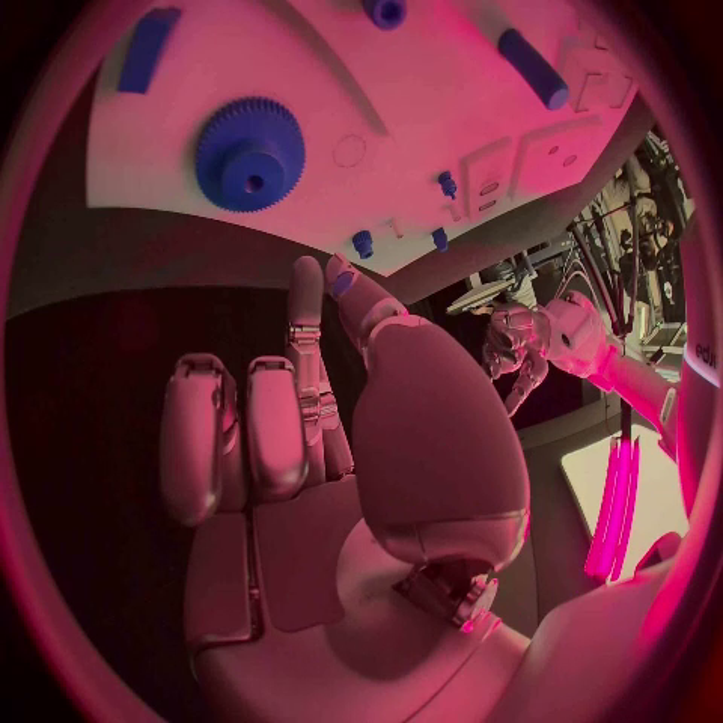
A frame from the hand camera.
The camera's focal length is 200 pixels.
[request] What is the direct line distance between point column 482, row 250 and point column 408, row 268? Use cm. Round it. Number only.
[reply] 20
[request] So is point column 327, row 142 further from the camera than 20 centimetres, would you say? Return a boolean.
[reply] false
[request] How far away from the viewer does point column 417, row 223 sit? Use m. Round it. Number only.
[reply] 0.22
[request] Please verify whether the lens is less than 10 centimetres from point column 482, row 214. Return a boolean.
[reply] false
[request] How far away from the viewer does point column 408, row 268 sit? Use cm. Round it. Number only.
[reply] 38
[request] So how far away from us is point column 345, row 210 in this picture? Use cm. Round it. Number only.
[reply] 16
